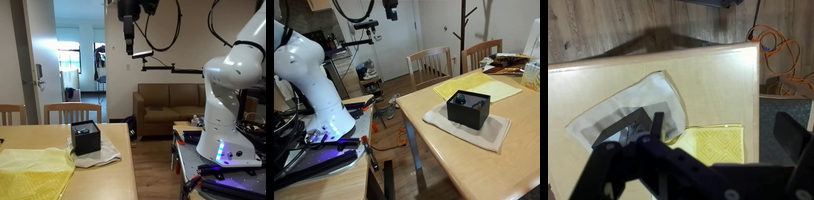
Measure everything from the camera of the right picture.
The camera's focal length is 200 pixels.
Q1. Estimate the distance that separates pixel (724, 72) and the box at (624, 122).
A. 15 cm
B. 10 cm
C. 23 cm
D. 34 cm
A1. D. 34 cm

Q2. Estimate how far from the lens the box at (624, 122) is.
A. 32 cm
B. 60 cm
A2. B. 60 cm

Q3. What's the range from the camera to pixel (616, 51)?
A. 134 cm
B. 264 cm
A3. A. 134 cm

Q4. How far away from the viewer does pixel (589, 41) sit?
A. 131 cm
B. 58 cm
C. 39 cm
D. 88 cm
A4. A. 131 cm

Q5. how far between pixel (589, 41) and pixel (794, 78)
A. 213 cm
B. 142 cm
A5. B. 142 cm

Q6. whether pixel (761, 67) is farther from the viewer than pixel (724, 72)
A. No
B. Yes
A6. B. Yes

